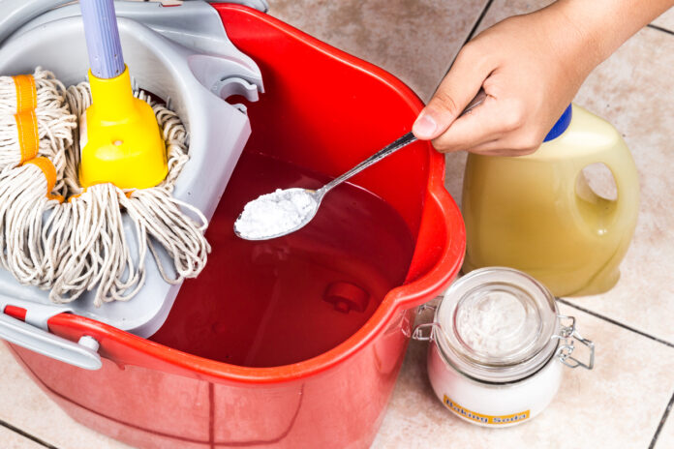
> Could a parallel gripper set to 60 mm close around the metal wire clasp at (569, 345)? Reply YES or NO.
YES
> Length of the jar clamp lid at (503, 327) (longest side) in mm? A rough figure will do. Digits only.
116
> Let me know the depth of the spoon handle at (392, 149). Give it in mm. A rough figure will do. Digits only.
851
